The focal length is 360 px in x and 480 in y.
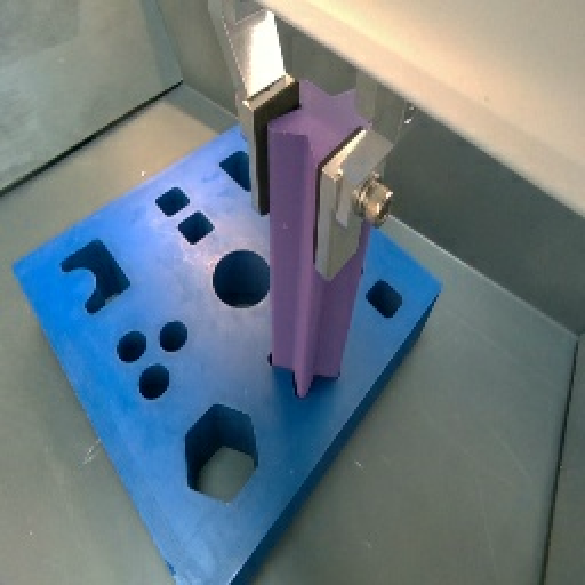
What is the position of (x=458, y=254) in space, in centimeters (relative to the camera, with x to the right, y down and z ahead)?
(16.9, -2.8, 34.8)

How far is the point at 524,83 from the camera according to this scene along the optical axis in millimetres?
62

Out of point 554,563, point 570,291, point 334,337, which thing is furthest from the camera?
point 570,291

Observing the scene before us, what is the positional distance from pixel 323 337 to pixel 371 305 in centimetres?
10.2

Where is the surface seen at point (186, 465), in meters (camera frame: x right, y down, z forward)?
(-0.054, 0.070, 0.192)

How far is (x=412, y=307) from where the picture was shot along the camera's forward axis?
0.254m

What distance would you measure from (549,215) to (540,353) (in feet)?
0.283

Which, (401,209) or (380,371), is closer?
(380,371)

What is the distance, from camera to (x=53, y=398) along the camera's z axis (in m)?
0.259

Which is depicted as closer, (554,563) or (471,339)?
(554,563)

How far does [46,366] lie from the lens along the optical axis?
27.1 centimetres

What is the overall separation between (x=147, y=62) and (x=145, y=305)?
328mm

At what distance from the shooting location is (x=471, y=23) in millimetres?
66

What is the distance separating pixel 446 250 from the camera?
353 millimetres

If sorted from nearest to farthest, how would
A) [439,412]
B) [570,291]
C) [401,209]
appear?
[439,412] < [570,291] < [401,209]

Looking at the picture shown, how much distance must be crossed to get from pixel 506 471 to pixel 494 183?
17.8cm

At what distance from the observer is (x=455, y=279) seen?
33.5cm

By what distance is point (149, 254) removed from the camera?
0.873 feet

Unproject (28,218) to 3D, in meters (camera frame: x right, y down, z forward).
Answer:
(-0.255, -0.055, 0.350)

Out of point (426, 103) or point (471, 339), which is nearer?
point (426, 103)

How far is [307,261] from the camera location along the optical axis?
0.155 m

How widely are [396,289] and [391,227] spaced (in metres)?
0.118

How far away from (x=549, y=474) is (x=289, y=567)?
189 millimetres
